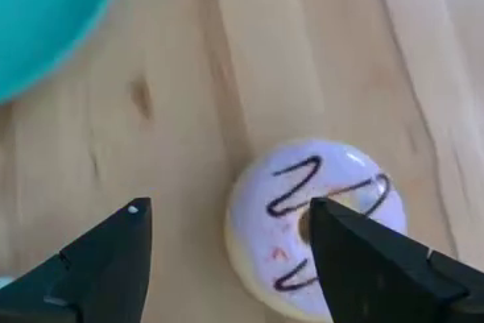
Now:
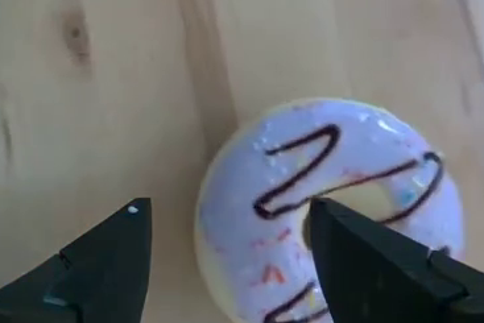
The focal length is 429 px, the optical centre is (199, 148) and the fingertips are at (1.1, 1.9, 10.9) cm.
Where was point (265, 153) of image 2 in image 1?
[272, 174]
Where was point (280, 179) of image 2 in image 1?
[283, 191]
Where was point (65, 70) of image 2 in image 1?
[137, 122]
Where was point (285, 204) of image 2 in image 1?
[286, 207]
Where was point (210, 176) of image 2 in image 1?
[235, 189]
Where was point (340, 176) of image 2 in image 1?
[323, 188]
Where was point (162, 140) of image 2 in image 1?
[201, 166]
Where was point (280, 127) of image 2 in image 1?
[282, 157]
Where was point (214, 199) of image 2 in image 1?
[239, 204]
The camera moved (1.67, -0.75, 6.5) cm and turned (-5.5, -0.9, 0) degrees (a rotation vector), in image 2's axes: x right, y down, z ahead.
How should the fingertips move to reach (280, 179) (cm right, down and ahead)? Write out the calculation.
Same point in image 1: (283, 191)
Lens distortion: small
Corrected for the turn = (283, 191) rotated by (5.5, 0.9, 0) degrees = (290, 150)
Disparity in y = 150 - 179 = -29 px
Pixels from centre = 150 - 148 = 2 px
Depth = (focal length · move down - pixels from centre · move ahead) / disparity = (429 · (-0.75) - 2 · 6.5) / (-29) = (-321.75 - 13) / (-29) = -334.75 / (-29) = 11.5 cm
Right of the camera = (x - centre x) · depth / focal length = (280 - 199) · 11.5 / 429 = 2.2 cm
Down from the camera = (y - centre y) · depth / focal length = (179 - 148) · 11.5 / 429 = 0.8 cm
Offset = (right, down, depth) - fingertips = (2.2, 0.8, 11.5) - (1.1, 1.9, 10.9) = (1.1, -1.1, 0.6) cm
If I closed now, would that point be between the fingertips? maybe
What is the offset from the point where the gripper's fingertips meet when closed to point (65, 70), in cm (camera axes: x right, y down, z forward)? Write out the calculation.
Same point in image 1: (137, 122)
Lens distortion: small
Corrected for the turn = (137, 122) rotated by (5.5, 0.9, 0) degrees = (143, 80)
Disparity in x = 143 - 65 = 78 px
Pixels from centre = 143 - 199 = -56 px
Depth = (focal length · move right - pixels from centre · move ahead) / disparity = (429 · 1.67 - (-56) · 6.5) / 78 = (716.43 - (-364)) / 78 = 1080.43 / 78 = 13.9 cm
Right of the camera = (x - centre x) · depth / focal length = (65 - 199) · 13.9 / 429 = -4.3 cm
Down from the camera = (y - centre y) · depth / focal length = (70 - 148) · 13.9 / 429 = -2.5 cm
Offset = (right, down, depth) - fingertips = (-4.3, -2.5, 13.9) - (1.1, 1.9, 10.9) = (-5.4, -4.4, 3.0) cm
If I closed now, would that point be between the fingertips? no
